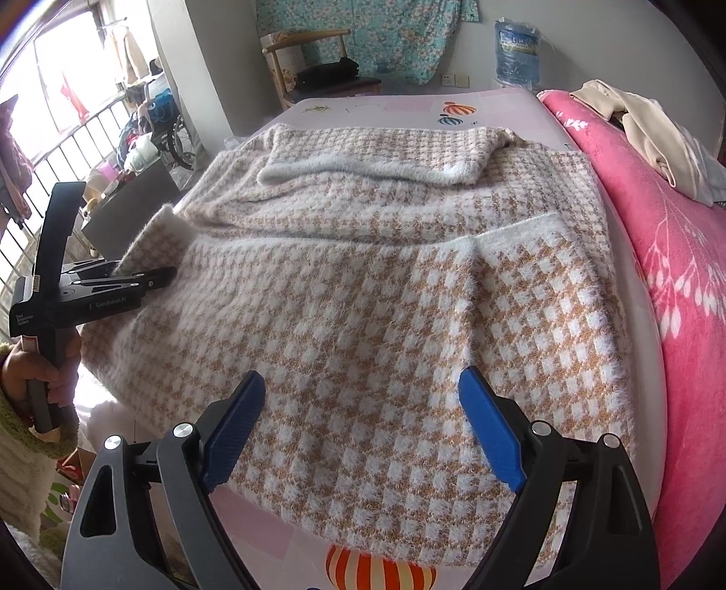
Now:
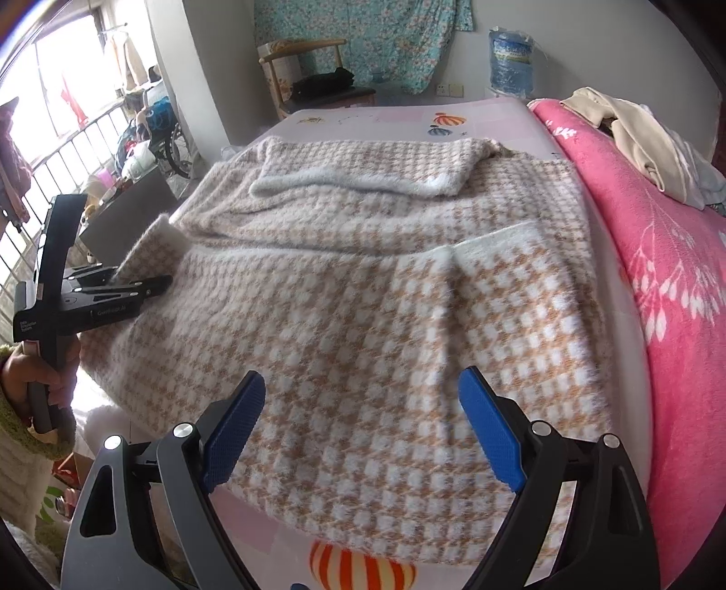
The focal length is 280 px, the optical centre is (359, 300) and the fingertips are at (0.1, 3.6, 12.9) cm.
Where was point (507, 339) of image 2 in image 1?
[532, 333]
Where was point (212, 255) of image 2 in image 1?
[218, 245]
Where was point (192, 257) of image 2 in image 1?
[197, 247]
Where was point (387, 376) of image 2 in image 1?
[409, 373]
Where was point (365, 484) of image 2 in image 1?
[387, 487]
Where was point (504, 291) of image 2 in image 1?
[529, 284]
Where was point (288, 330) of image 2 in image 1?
[303, 324]
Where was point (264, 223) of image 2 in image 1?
[273, 212]
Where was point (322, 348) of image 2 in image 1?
[340, 343]
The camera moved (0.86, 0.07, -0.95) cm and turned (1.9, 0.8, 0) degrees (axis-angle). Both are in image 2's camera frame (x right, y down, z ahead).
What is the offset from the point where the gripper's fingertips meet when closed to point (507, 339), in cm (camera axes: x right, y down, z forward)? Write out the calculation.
In image 1: (532, 333)
Lens distortion: too large to triangulate
Depth ≈ 14.2 cm
Right of the camera ≈ 8.4 cm
Down from the camera ≈ 2.2 cm
Offset = (right, down, depth) − fingertips = (8.4, 2.2, 14.2) − (0.1, 3.6, 12.9) = (8.3, -1.4, 1.3) cm
Between the fingers? no
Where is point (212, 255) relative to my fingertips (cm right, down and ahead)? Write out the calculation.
In image 1: (218, 245)
Lens distortion: too large to triangulate
Depth ≈ 22.8 cm
Right of the camera ≈ -13.5 cm
Down from the camera ≈ -4.2 cm
Offset = (right, down, depth) − fingertips = (-13.5, -4.2, 22.8) − (0.1, 3.6, 12.9) = (-13.6, -7.8, 9.9) cm
Between the fingers? no
